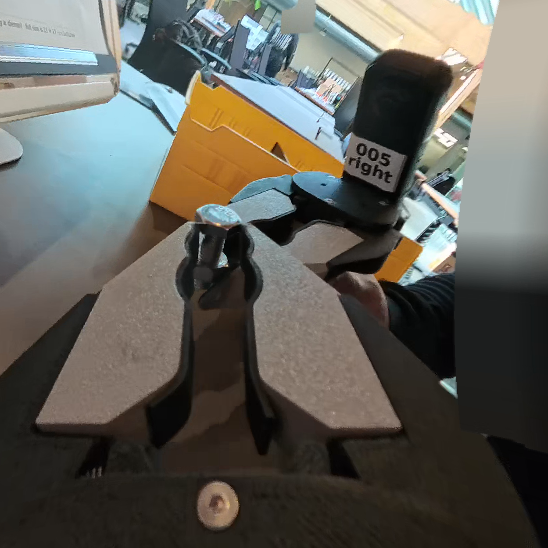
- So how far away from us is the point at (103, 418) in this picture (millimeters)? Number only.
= 62
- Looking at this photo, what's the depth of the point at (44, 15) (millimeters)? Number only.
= 178
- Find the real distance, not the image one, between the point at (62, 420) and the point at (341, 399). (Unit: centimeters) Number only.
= 5.2
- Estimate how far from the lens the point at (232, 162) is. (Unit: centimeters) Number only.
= 31.1
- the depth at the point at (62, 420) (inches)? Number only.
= 2.4
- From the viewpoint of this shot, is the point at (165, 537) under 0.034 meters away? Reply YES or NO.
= NO
